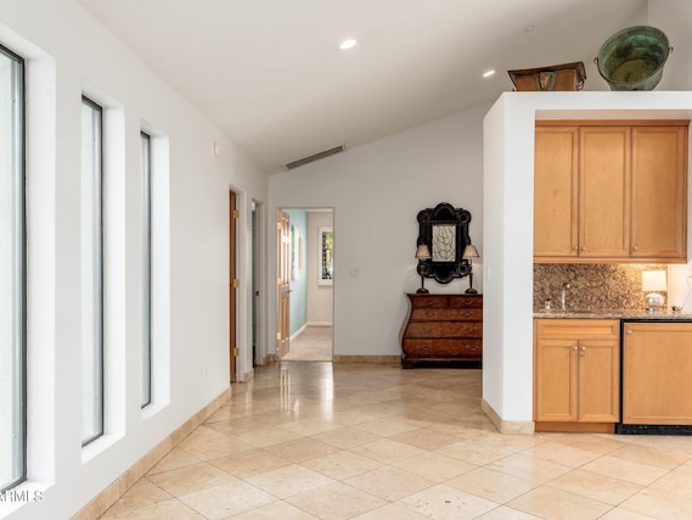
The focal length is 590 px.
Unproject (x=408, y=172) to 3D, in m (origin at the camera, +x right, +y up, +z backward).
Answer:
(0.80, 1.13, -7.67)

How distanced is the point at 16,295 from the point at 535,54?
5.04m

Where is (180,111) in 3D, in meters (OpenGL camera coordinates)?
(-1.17, 1.05, -4.19)

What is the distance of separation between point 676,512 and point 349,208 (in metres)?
5.36

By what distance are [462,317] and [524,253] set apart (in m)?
2.93

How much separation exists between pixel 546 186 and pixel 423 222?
10.1ft

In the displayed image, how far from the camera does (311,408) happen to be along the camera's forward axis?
205 inches

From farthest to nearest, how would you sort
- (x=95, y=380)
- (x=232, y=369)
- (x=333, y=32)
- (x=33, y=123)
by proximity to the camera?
1. (x=232, y=369)
2. (x=333, y=32)
3. (x=95, y=380)
4. (x=33, y=123)

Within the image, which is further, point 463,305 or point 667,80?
point 463,305

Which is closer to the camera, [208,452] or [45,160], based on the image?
[45,160]

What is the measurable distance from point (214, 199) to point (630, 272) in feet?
11.7

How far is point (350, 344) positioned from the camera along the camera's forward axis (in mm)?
7699

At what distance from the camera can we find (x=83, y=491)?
2.75 meters

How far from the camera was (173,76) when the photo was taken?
3.79 meters

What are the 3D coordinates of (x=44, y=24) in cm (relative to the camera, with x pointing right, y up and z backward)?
(-123, 96, -242)

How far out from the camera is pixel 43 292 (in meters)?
2.51

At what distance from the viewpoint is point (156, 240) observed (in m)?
3.98

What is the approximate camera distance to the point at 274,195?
7776 millimetres

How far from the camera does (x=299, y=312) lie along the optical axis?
11.2 metres

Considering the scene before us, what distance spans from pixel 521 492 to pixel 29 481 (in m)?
2.43

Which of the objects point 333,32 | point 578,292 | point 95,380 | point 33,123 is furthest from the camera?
point 578,292

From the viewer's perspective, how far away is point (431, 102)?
6.65m
